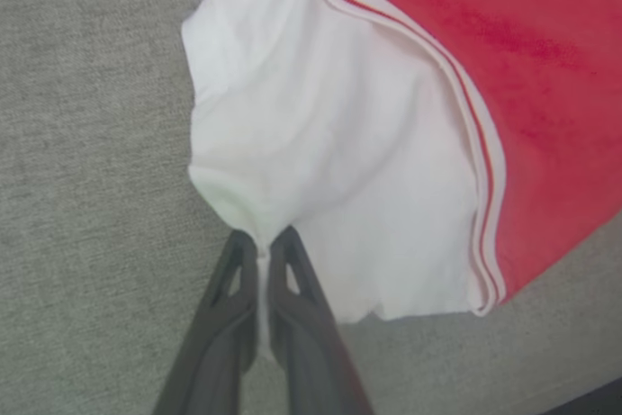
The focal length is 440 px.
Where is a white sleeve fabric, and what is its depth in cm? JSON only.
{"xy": [329, 135], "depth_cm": 13.4}
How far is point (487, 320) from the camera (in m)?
0.171
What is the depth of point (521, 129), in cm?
16.0
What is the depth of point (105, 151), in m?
0.149
